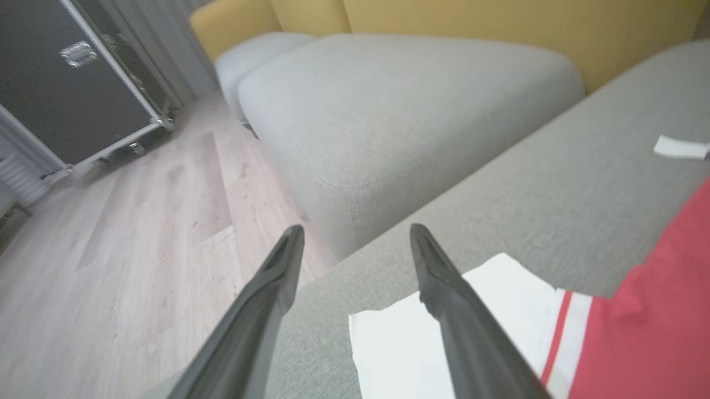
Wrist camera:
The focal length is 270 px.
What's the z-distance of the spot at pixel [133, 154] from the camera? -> about 204.3 cm
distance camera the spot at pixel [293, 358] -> about 20.6 cm
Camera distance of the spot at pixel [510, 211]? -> about 23.8 cm
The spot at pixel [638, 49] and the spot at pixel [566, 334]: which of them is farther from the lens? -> the spot at pixel [638, 49]
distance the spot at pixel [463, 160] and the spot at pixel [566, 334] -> about 31.4 cm
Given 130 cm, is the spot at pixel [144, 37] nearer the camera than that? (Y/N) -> N
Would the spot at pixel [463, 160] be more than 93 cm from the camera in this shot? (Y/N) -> N
